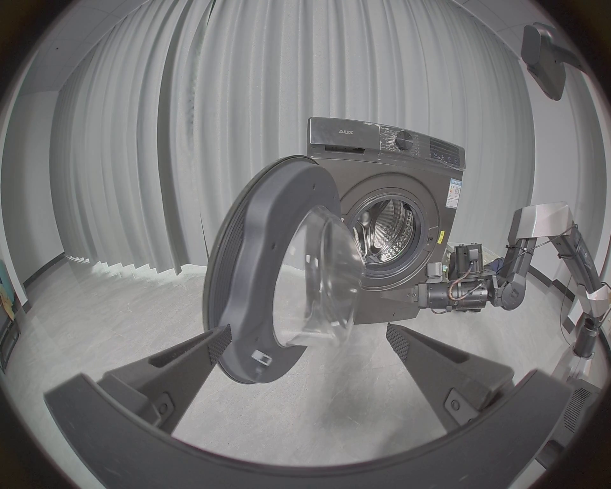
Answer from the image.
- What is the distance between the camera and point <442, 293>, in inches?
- about 9.8 inches
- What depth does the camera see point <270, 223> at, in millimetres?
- about 180 millimetres
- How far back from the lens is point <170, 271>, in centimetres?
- about 111.0 centimetres
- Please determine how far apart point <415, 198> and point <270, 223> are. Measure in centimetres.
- about 55.1 centimetres
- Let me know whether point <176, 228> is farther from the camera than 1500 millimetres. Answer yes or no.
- no
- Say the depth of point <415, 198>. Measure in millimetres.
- about 502 millimetres
